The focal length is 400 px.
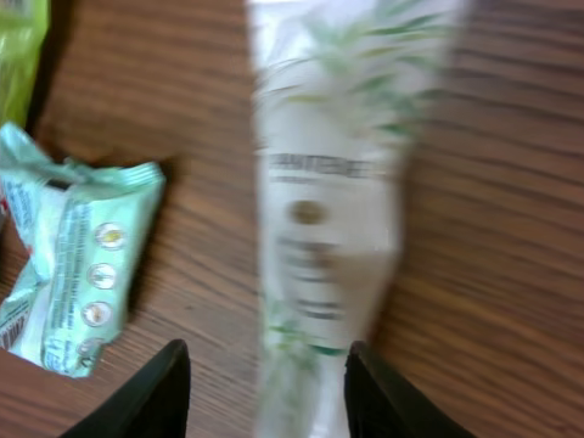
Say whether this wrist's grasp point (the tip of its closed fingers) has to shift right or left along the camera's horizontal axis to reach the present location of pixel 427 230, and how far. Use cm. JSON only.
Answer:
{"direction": "right", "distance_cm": 6.4}

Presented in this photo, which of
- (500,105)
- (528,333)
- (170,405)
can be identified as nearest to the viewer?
(170,405)

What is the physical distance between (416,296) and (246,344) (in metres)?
0.09

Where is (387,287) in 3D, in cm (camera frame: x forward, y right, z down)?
(18.0, 4.2, 3.1)

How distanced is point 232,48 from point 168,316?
0.14 m

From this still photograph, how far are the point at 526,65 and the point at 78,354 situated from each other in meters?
0.22

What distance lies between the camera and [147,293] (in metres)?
0.20

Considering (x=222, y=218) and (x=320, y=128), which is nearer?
(x=320, y=128)

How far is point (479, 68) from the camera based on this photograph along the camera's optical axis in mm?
151

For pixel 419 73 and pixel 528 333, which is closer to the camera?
pixel 419 73

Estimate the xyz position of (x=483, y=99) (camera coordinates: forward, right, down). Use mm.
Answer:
(154, 72, -45)

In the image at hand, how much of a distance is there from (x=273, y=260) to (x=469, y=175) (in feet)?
0.29

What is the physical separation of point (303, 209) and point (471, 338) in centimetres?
9.5

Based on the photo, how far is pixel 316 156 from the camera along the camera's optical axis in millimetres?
164

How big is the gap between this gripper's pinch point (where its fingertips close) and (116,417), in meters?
0.04

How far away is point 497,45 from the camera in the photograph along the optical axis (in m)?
0.15

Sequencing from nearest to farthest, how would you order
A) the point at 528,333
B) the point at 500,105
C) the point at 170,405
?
1. the point at 170,405
2. the point at 500,105
3. the point at 528,333

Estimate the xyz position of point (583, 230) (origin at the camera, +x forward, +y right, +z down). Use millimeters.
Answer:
(162, 114, 5)

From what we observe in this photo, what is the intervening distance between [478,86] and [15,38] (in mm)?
184

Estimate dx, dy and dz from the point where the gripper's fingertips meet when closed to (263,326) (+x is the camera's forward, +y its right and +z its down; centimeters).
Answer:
(10.1, -0.8, 1.9)

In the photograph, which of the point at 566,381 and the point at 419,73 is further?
the point at 566,381

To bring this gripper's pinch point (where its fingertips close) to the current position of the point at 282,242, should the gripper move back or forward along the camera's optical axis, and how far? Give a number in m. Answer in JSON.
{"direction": "forward", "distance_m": 0.080}

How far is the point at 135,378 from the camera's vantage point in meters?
0.07

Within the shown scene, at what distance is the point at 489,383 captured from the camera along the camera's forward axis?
0.607 feet

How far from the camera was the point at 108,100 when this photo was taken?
17.7 centimetres

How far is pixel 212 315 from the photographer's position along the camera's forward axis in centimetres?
19.9

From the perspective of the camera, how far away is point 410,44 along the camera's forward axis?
0.500ft
